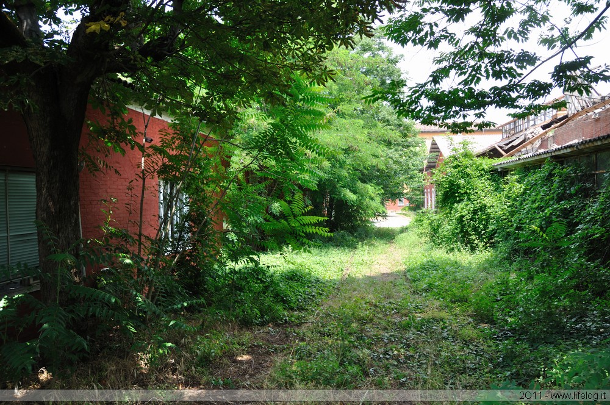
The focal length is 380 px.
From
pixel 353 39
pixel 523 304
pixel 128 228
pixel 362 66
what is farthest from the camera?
pixel 362 66

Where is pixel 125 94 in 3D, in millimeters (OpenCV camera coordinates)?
(-2297, -1385, 4891)

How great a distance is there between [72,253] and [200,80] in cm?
245

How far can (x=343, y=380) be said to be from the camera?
13.5ft

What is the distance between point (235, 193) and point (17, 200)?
3023 millimetres

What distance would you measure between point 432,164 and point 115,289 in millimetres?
34155

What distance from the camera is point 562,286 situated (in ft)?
17.8

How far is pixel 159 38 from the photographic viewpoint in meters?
4.07

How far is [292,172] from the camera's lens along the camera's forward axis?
20.4ft

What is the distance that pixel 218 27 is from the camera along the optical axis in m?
3.62

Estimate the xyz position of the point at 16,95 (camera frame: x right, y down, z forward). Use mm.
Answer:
(-2879, -1067, 3812)

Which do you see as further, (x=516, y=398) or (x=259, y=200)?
(x=259, y=200)

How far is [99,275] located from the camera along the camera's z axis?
4.73 metres

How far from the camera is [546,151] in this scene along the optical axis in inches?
388

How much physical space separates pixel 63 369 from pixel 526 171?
475 inches

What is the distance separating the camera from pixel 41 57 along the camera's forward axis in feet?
10.9

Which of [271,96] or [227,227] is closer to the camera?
[271,96]

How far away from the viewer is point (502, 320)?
5688mm

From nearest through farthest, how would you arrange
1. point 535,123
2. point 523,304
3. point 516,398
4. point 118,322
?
1. point 516,398
2. point 118,322
3. point 523,304
4. point 535,123

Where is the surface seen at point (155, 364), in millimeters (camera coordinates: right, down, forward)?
(-1698, 1836, 4336)

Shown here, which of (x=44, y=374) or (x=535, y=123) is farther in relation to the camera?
(x=535, y=123)

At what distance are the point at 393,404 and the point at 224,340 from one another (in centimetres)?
249

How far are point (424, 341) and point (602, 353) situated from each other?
258cm
